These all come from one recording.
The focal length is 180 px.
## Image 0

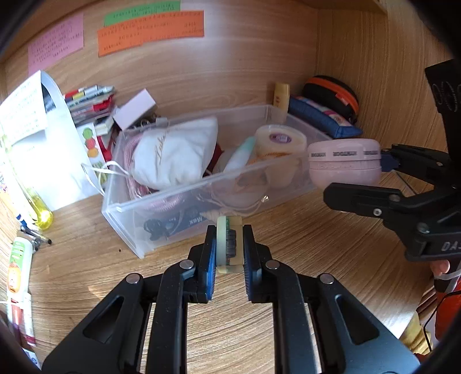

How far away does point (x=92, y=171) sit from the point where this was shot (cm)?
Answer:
about 21.4 cm
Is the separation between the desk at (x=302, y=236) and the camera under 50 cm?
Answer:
yes
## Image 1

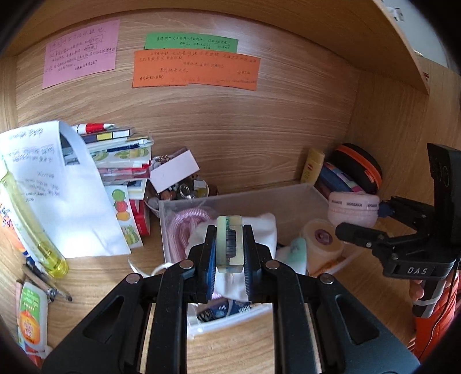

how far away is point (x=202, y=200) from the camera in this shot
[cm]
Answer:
about 23.7 cm
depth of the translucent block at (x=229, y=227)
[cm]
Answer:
about 11.4 cm
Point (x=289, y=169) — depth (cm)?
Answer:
about 43.2 cm
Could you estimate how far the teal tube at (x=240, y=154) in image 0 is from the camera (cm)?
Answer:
about 16.9 cm
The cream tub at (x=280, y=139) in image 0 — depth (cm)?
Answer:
about 20.9 cm
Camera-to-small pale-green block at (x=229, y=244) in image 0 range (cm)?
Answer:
about 10.6 cm
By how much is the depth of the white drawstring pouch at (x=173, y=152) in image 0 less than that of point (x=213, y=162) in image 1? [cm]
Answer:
20.1 cm
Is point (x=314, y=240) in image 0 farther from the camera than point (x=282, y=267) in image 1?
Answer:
yes
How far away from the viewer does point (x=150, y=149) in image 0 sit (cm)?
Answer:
about 15.1 cm
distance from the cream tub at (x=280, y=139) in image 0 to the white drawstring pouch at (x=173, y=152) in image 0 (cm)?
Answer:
about 13.2 cm
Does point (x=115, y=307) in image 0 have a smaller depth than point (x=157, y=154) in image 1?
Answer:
yes
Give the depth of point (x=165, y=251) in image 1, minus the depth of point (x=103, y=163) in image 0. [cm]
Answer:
-6.8 cm
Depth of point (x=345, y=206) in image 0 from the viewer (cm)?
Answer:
about 9.6 cm
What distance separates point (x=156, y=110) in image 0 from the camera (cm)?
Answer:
about 31.9 cm
